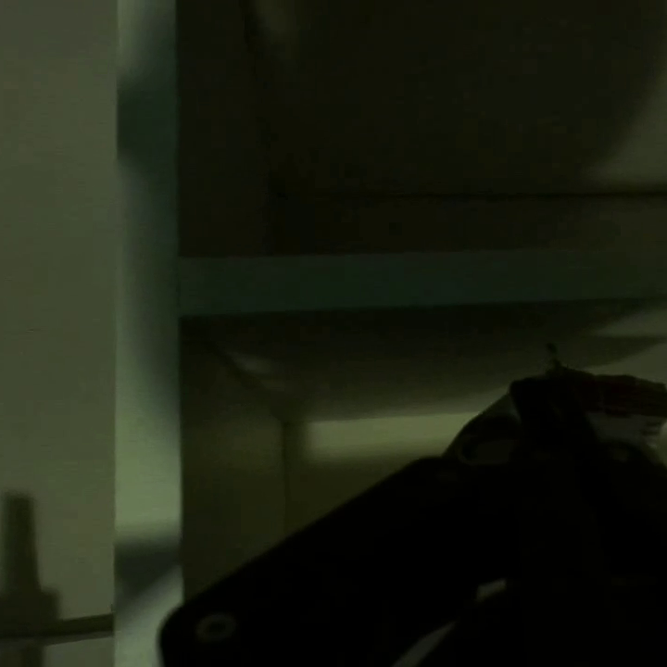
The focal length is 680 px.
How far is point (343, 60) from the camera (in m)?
0.371
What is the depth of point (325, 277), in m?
0.151
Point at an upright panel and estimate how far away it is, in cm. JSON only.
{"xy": [146, 389], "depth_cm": 14.3}
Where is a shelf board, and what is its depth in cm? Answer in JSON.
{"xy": [567, 275], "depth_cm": 15.9}
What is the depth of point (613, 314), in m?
0.179
